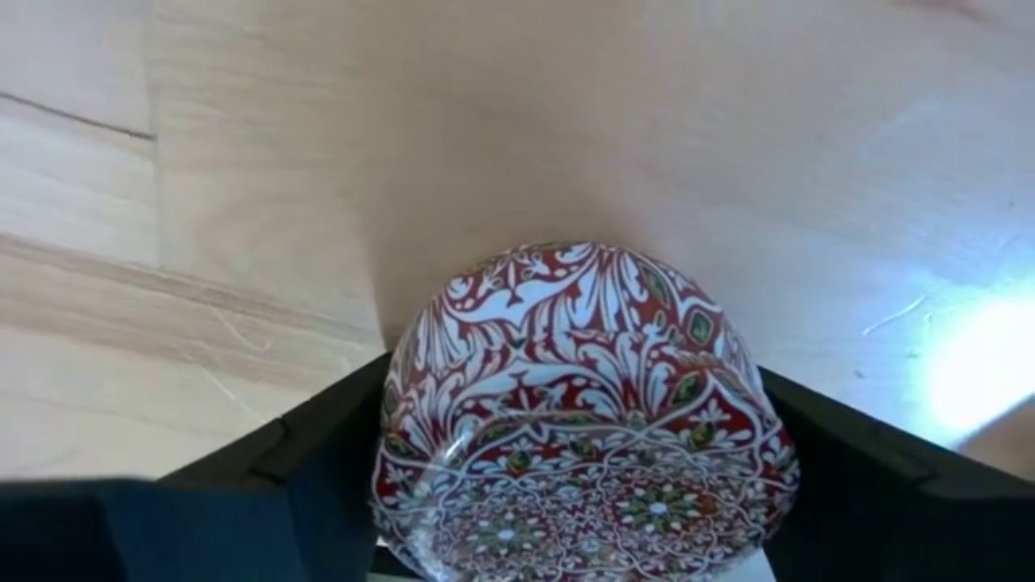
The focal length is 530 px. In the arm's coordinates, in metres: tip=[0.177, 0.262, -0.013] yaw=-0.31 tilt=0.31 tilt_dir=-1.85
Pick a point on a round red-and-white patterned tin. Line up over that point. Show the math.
Round red-and-white patterned tin: pixel (579, 404)
Going straight down, the gripper lands at: (565, 376)
Gap right in the picture ≈ -0.002 m
Gap up in the picture ≈ 0.031 m, ignoring height (the point only appears below the landing spot because of the viewpoint)
Picture right, in the arm's axes = (cos(yaw), sin(yaw)) = (cos(-0.31), sin(-0.31)) = (0.952, -0.305)
Picture up, in the arm's axes = (-sin(yaw), cos(yaw)) = (0.305, 0.952)
Move = gap right · picture right + gap up · picture up = -0.002 · (0.952, -0.305) + 0.031 · (0.305, 0.952) = (0.008, 0.030) m
New position = tip + move = (0.177, 0.262) + (0.008, 0.030) = (0.185, 0.292) m
Length of the move = √(0.008² + 0.030²) = 0.031 m
Lined up already (within 0.02 m)? 0.031 ≥ 0.02, so no
